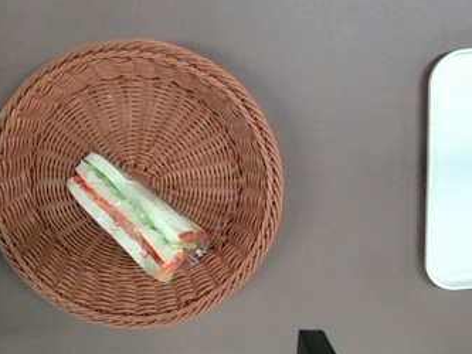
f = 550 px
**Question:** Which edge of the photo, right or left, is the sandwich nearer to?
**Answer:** left

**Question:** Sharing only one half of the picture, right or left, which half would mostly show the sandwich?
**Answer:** left

